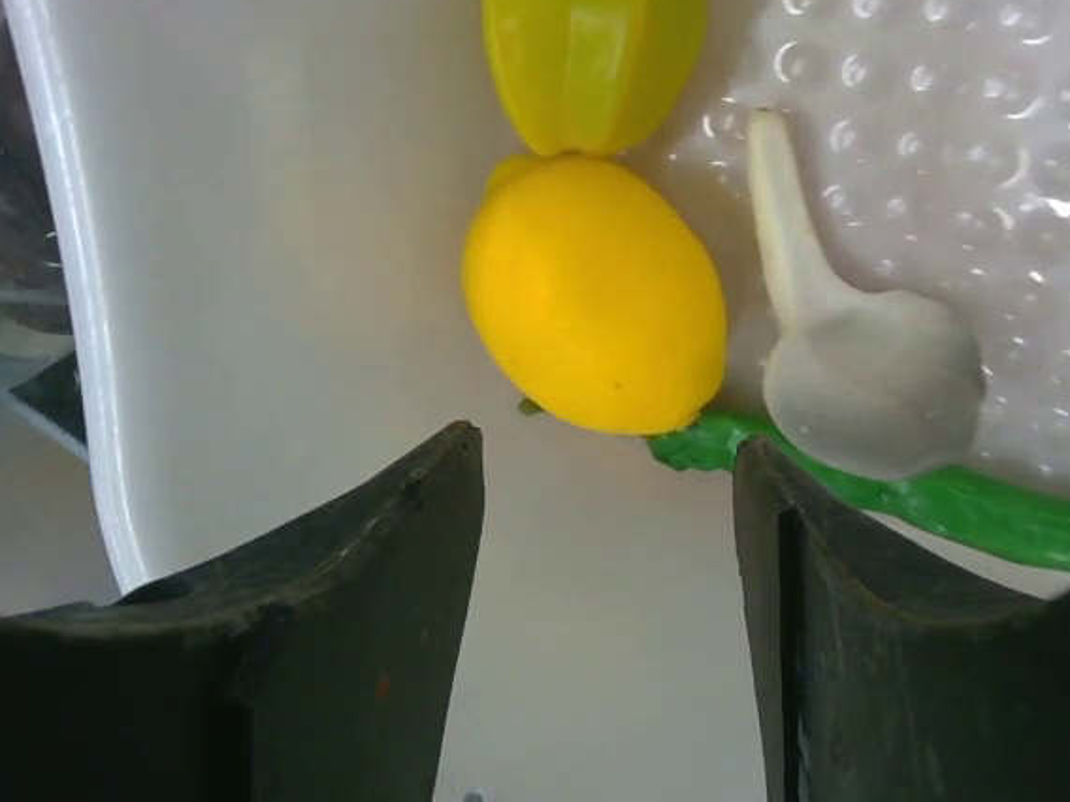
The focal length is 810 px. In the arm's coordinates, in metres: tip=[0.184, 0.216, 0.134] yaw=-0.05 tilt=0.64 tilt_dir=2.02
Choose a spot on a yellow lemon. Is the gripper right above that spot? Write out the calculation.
Yellow lemon: at (596, 294)
Where the gripper would land: (719, 321)
Error right in the image ≈ -0.027 m
Error up in the image ≈ 0.011 m
Image right, in the arm's axes = (cos(yaw), sin(yaw)) = (cos(-0.05), sin(-0.05)) = (0.999, -0.050)
Image up, in the arm's axes = (-sin(yaw), cos(yaw)) = (0.050, 0.999)
Move = error right × image right + error up × image up = -0.027 × (0.999, -0.050) + 0.011 × (0.050, 0.999) = (-0.026, 0.012) m
New position = tip + move = (0.184, 0.216) + (-0.026, 0.012) = (0.158, 0.228) m
Distance to move = √((-0.026)² + 0.012²) = 0.029 m
Lined up (within 0.02 m)? 0.029 ≥ 0.02, so no
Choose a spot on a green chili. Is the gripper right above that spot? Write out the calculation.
Green chili: at (1053, 509)
Where the gripper would land: (719, 321)
Error right in the image ≈ 0.093 m
Error up in the image ≈ -0.053 m
Image right, in the arm's axes = (cos(yaw), sin(yaw)) = (cos(-0.05), sin(-0.05)) = (0.999, -0.050)
Image up, in the arm's axes = (-sin(yaw), cos(yaw)) = (0.050, 0.999)
Move = error right × image right + error up × image up = 0.093 × (0.999, -0.050) + (-0.053) × (0.050, 0.999) = (0.090, -0.058) m
New position = tip + move = (0.184, 0.216) + (0.090, -0.058) = (0.274, 0.158) m
Distance to move = √(0.090² + (-0.058)²) = 0.107 m
Lined up (within 0.02 m)? 0.107 ≥ 0.02, so no
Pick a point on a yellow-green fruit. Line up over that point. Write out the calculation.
Yellow-green fruit: at (596, 12)
Where the gripper would land: (719, 321)
Error right in the image ≈ -0.026 m
Error up in the image ≈ 0.078 m
Image right, in the arm's axes = (cos(yaw), sin(yaw)) = (cos(-0.05), sin(-0.05)) = (0.999, -0.050)
Image up, in the arm's axes = (-sin(yaw), cos(yaw)) = (0.050, 0.999)
Move = error right × image right + error up × image up = -0.026 × (0.999, -0.050) + 0.078 × (0.050, 0.999) = (-0.022, 0.079) m
New position = tip + move = (0.184, 0.216) + (-0.022, 0.079) = (0.162, 0.295) m
Distance to move = √((-0.022)² + 0.079²) = 0.082 m
Already lined up (within 0.02 m)? 0.082 ≥ 0.02, so no
